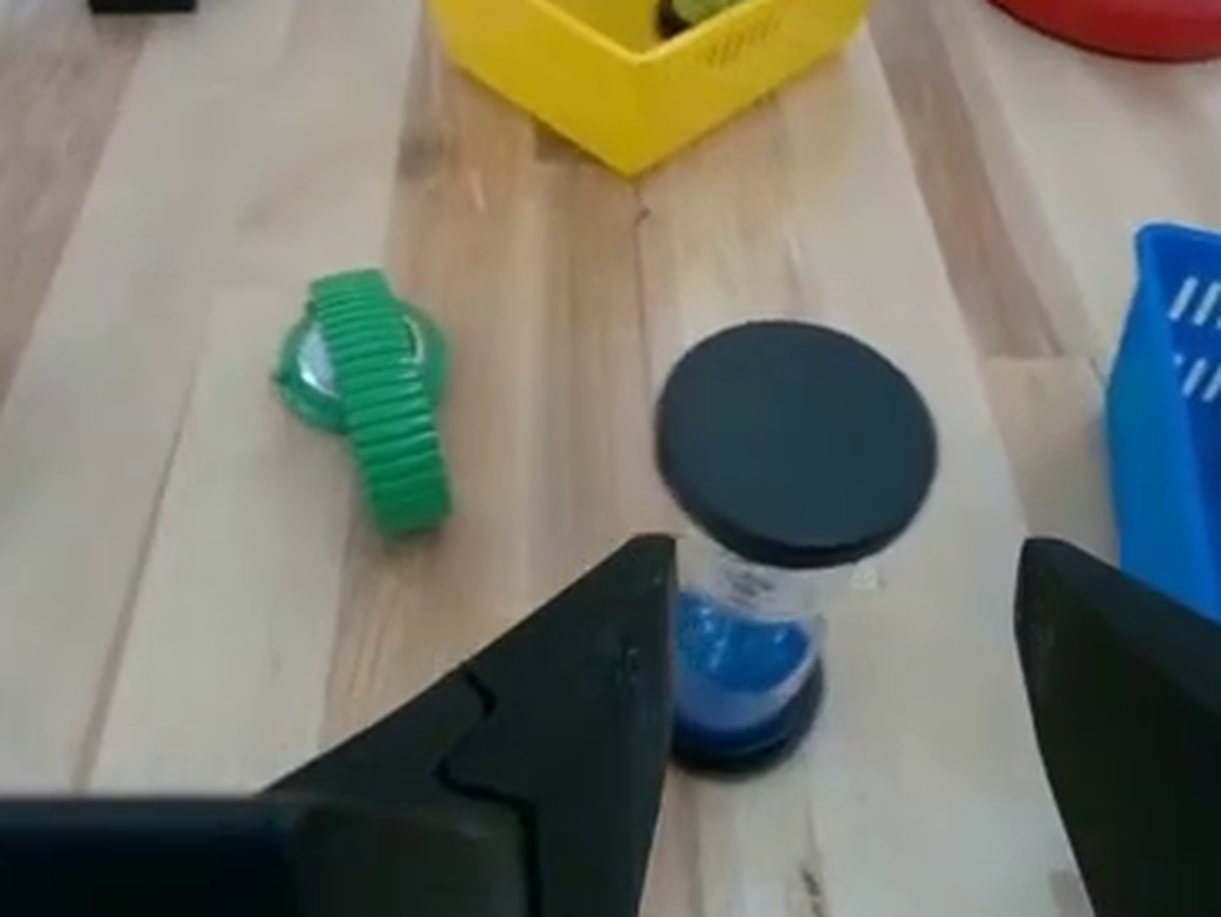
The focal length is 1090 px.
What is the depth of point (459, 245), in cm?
32.8
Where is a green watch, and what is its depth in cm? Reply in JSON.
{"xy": [362, 356], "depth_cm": 24.8}
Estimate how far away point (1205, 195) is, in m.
0.397
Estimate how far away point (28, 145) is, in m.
0.329
